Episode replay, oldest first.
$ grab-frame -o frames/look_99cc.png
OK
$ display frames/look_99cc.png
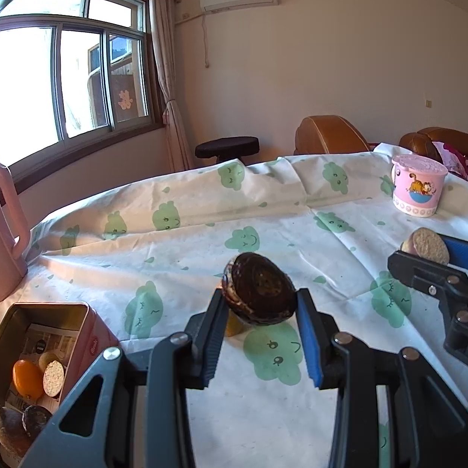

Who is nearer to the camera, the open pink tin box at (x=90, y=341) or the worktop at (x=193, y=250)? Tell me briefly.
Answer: The open pink tin box is nearer the lens.
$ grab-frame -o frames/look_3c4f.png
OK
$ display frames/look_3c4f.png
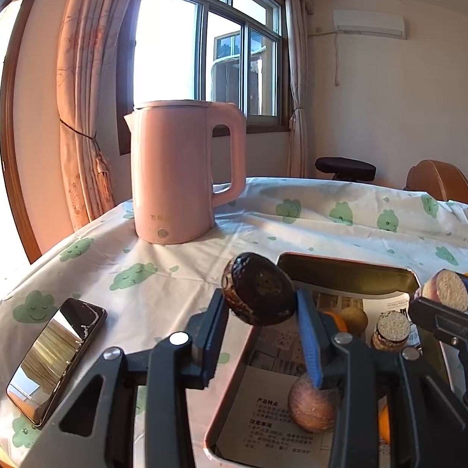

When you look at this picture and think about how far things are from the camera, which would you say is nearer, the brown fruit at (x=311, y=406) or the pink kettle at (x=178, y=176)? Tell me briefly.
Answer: The brown fruit is closer to the camera.
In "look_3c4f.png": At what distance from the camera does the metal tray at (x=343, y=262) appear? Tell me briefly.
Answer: Close to 223 millimetres.
